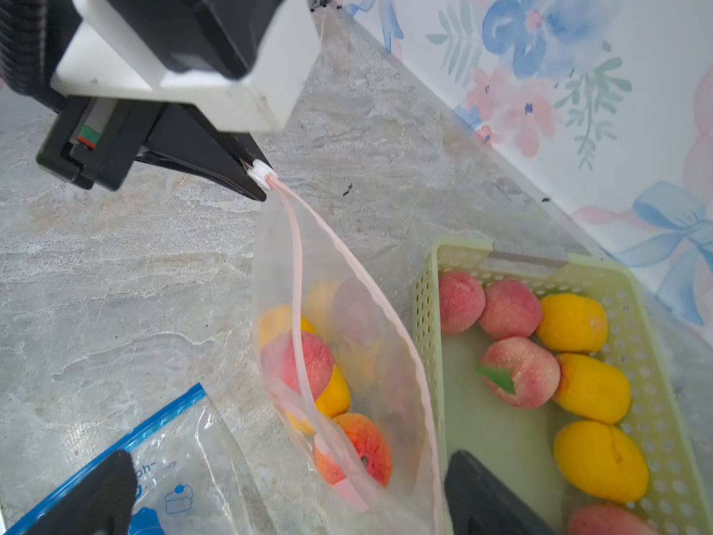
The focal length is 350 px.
- Quick one: depth of the spot at pixel <490, 448> (cm)? A rough figure will do.
= 39
- How far apart, point to point, are the spot at pixel <241, 391> and the spot at pixel <490, 448> (cm)? A rough figure will do.
= 26
- Range to the spot at pixel <30, 225> (cm)? A rough figure will do.
= 37
- nearer the camera? the spot at pixel <7, 41> or the spot at pixel <241, 391>
= spot at pixel <7, 41>
